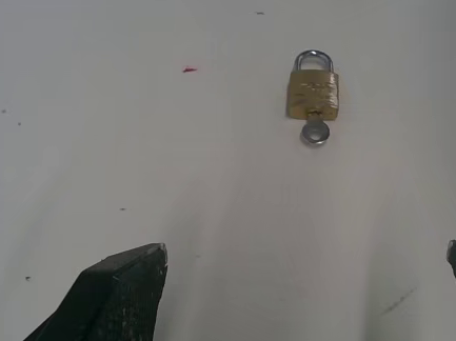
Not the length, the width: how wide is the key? 12 mm.
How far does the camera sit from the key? 181 mm.
